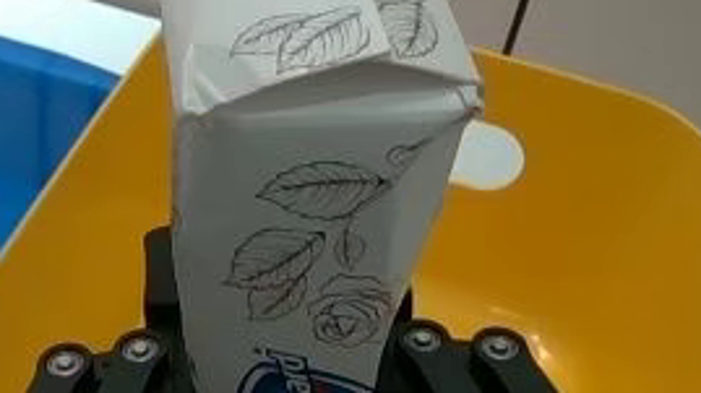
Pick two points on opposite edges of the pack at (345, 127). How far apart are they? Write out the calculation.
True span ≈ 3.2 cm
Opposite edges: (177, 142), (470, 117)
Apparent span = √((470 − 177)² + (142 − 117)²) = 294 px
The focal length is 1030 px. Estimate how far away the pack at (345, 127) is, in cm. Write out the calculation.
Distance = focal length × true span ÷ apparent span = 1030 × 3.2 ÷ 294 = 11.2 cm
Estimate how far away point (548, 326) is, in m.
0.409
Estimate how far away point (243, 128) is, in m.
0.111
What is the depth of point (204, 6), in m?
0.119
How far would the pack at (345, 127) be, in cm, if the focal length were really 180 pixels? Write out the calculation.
Distance = focal length × true span ÷ apparent span = 180 × 3.2 ÷ 294 = 2.0 cm
